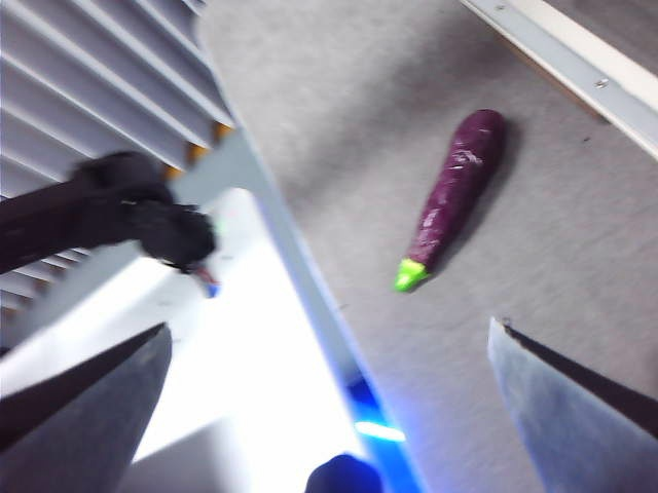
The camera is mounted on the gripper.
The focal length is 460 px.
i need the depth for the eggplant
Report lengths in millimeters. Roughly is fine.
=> 379 millimeters
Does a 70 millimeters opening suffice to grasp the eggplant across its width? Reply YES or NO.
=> YES
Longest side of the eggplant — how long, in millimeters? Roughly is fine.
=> 153 millimeters
